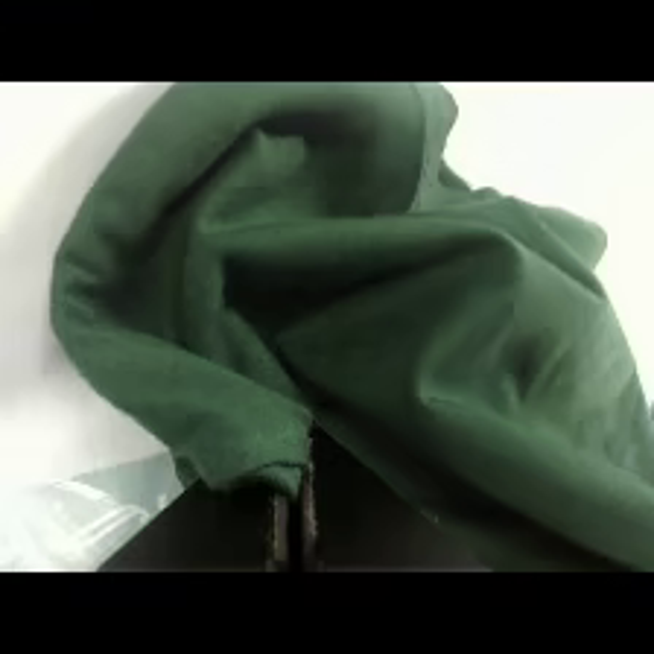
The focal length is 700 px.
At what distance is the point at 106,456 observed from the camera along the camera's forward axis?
18.1cm

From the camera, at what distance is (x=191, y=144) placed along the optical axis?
140mm

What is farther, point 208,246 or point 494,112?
point 494,112

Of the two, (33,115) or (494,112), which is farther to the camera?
(494,112)

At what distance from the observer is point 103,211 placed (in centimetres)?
13.7

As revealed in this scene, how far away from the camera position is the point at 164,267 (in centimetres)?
14.6

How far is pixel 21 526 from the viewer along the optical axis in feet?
0.55

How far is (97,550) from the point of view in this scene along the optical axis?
0.625ft

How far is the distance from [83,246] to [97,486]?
7.2 centimetres

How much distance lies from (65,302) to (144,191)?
27 millimetres

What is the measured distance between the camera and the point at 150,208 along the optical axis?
0.461 ft

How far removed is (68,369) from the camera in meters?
0.16

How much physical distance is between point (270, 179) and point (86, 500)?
95mm

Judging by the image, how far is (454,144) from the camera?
244mm

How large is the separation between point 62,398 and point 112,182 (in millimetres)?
55

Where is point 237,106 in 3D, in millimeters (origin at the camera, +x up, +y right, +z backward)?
(47, -14, -142)

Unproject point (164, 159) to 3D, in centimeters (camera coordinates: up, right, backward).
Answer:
(3.6, -2.8, -13.9)

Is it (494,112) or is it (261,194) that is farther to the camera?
(494,112)

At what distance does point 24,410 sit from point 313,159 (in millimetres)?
86

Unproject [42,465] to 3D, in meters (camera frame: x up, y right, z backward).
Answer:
(-0.030, -0.062, -0.167)

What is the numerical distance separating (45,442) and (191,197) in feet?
0.22
